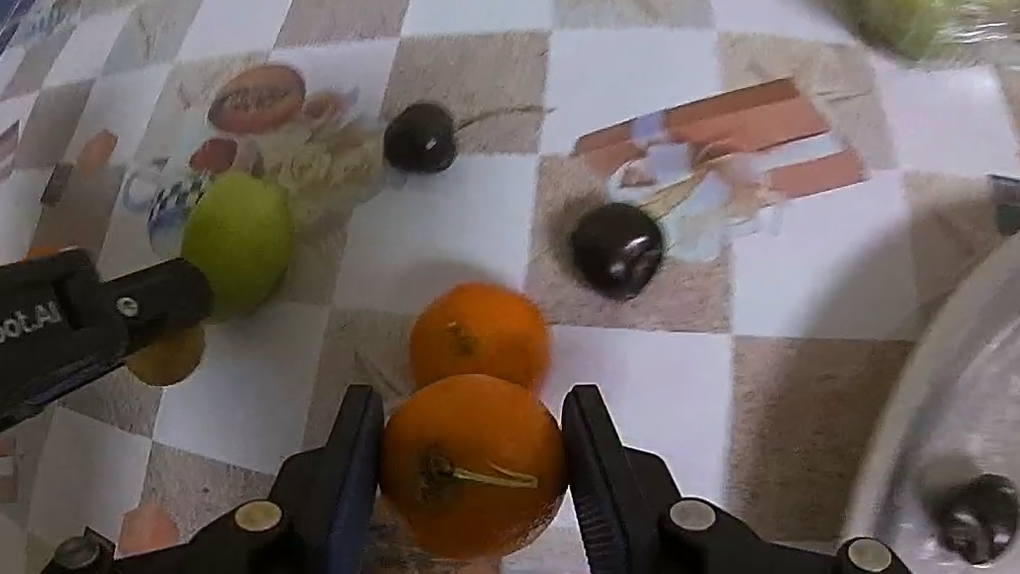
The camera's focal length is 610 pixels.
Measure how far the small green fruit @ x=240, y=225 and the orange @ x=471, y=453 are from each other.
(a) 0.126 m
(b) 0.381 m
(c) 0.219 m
a

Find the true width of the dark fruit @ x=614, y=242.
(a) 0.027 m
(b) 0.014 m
a

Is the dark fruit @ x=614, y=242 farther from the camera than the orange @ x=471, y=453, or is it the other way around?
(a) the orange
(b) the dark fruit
b

